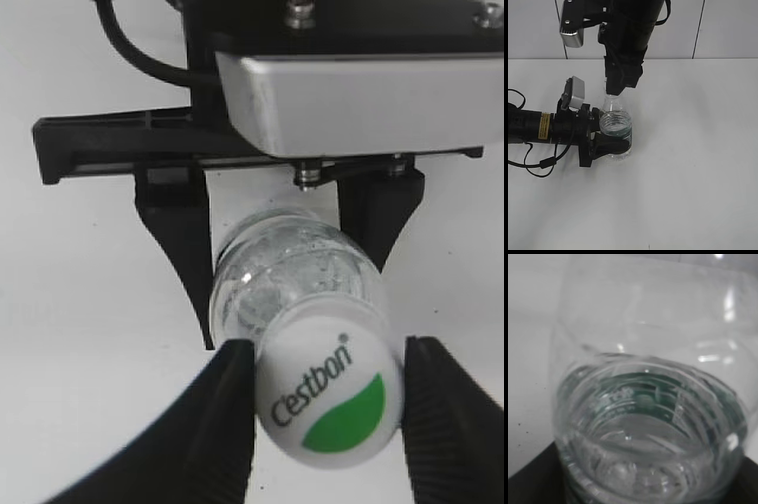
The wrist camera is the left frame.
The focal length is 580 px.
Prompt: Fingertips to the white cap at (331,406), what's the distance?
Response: Roughly 0.7 centimeters.

